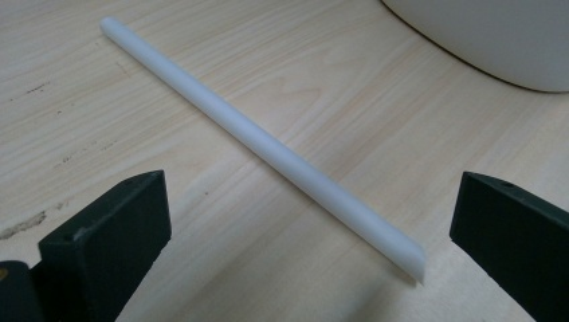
Q1. Estimate depth: the long white straw seen at 269,144.
A1. Approx. 142 mm

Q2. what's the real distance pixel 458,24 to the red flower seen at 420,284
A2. No red flower in this image

Q3. How far is pixel 99,124 from me, looking through this camera?
A3. Approx. 153 mm

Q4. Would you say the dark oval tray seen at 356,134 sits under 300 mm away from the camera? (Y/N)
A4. Not found

